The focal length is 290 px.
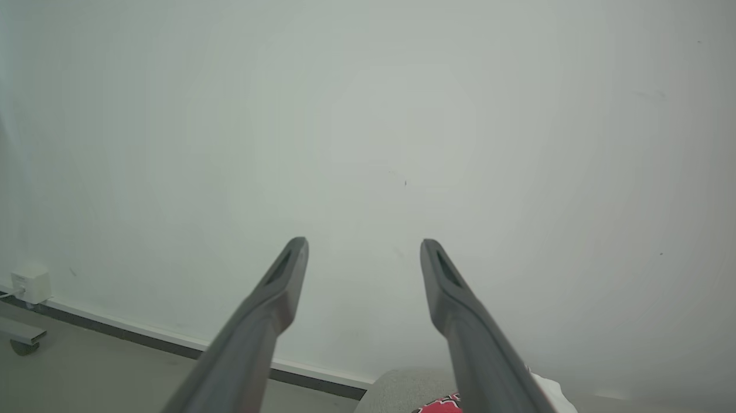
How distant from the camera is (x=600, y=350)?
600 mm

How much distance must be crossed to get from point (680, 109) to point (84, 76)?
1.227 m

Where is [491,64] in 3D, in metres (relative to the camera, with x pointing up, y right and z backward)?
(0.255, 0.222, -0.528)

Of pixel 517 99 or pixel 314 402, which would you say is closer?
pixel 517 99

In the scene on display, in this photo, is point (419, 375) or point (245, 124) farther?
point (245, 124)

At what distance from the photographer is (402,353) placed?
676mm

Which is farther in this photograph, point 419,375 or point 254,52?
point 254,52

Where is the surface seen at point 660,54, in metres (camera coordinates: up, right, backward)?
(0.266, 0.505, -0.483)

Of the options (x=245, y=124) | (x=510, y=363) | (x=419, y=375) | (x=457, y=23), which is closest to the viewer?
(x=510, y=363)

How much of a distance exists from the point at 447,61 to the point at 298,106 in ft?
0.979

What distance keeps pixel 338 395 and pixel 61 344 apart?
31.31 inches

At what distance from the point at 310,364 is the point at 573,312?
64.1 centimetres

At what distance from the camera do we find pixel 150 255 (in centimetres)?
71.8

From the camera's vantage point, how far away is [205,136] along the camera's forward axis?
2.083 ft

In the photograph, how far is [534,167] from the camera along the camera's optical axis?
551 mm

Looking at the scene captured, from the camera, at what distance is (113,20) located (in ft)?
1.995

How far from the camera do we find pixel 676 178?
0.514m

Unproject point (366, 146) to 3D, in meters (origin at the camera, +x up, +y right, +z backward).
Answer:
(0.121, -0.004, -0.590)

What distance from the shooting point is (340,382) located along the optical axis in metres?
0.709

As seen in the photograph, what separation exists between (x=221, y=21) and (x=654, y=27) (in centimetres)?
78.6

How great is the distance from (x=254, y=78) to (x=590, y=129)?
2.142 feet

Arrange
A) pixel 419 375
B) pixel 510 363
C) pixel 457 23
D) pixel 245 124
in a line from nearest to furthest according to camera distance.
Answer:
pixel 510 363 < pixel 419 375 < pixel 457 23 < pixel 245 124

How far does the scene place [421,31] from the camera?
53.4 centimetres
